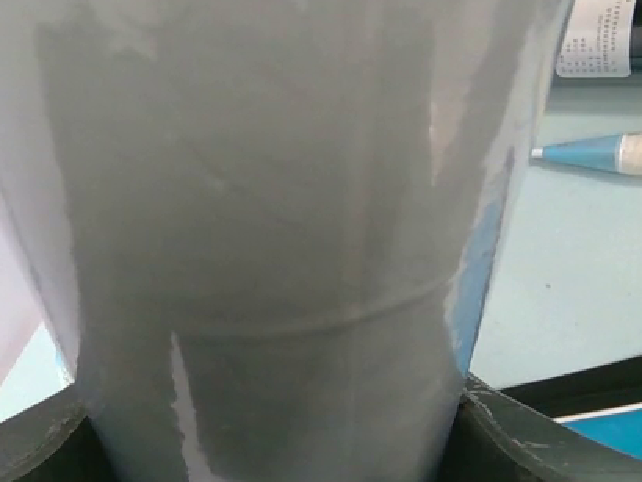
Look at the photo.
Query: Is the gap between the camera and pixel (556, 193) smaller than 83 centimetres?
Result: yes
Query: Is the gap between the camera and pixel (54, 288) smaller than 9 centimetres?
Result: yes
Query: Is the gap between the camera and pixel (234, 377) smaller than 20 centimetres?
Result: yes
Query: Is the gap between the camera and pixel (447, 305) smaller than 20 centimetres?
Result: yes
Query: Is the gap between the camera and pixel (620, 191) smaller than 77 centimetres?
Result: yes
